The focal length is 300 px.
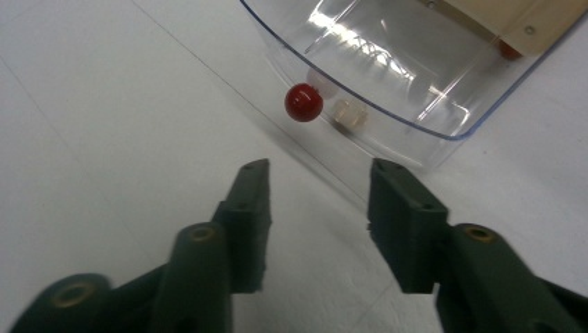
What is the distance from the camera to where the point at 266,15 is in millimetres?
197

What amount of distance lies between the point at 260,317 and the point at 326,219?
2.05 inches

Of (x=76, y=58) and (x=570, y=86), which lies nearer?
(x=570, y=86)

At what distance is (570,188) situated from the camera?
0.14 meters

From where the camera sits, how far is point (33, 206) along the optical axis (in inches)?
6.33

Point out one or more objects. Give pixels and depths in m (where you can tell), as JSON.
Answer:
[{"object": "clear plastic drawer", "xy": [388, 77]}, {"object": "red knob", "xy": [303, 101], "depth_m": 0.131}]

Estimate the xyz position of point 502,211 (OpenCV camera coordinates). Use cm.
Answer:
(9.7, 2.1, 13.8)

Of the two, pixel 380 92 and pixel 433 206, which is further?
pixel 380 92

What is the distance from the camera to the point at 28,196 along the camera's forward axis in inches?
6.43

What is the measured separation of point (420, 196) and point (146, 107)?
0.16 metres

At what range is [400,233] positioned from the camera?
0.08m

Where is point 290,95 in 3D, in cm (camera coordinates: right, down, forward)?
(-0.1, -3.1, 13.3)

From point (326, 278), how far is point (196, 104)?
0.391 ft

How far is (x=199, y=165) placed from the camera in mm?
161

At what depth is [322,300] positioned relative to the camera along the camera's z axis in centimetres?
13.1

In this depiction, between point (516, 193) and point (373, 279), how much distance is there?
0.08 metres

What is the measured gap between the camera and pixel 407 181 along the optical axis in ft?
0.28

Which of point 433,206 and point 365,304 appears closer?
point 433,206
